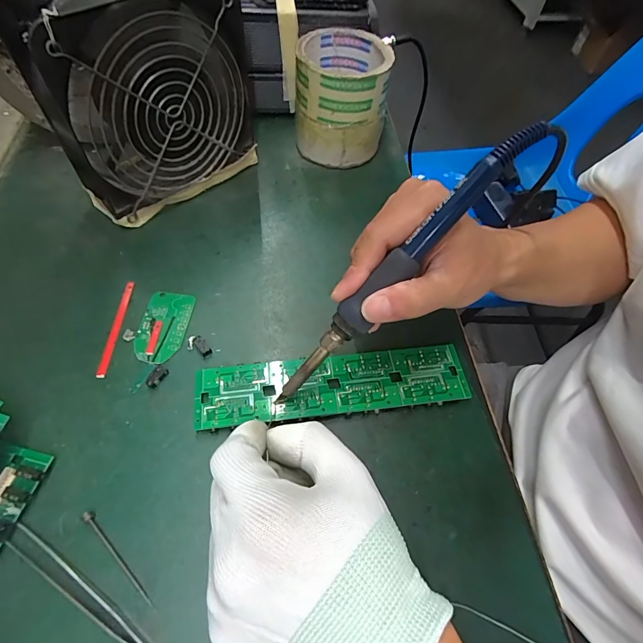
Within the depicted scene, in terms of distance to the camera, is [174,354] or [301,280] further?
[301,280]

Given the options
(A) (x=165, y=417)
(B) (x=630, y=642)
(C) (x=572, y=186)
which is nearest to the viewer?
(A) (x=165, y=417)

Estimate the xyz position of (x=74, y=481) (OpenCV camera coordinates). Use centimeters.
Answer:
(-14.6, 9.5, 22.7)

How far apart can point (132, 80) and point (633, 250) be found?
1.308 feet

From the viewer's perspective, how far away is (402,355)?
0.275 meters

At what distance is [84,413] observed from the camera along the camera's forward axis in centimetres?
24.9

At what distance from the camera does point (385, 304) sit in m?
0.206

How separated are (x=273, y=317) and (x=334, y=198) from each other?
0.150 m

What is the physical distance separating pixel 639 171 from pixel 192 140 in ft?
1.147

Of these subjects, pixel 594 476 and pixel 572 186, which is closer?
pixel 594 476

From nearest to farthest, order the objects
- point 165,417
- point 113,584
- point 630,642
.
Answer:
1. point 113,584
2. point 165,417
3. point 630,642

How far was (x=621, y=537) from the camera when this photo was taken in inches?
11.34

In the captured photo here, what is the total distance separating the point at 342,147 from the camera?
374 millimetres

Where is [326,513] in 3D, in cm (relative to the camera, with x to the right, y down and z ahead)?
(0.2, 8.0, 16.1)

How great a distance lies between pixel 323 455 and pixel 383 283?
9.8cm

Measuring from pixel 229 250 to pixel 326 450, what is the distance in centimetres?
20.4

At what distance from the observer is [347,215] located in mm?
369

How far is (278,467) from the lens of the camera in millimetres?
207

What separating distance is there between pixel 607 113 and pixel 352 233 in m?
0.739

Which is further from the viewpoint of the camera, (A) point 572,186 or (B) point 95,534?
(A) point 572,186

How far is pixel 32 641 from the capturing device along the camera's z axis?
19.0 centimetres

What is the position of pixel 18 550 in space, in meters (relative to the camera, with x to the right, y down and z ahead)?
(-0.161, 0.122, 0.204)

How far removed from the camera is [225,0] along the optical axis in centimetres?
27.4
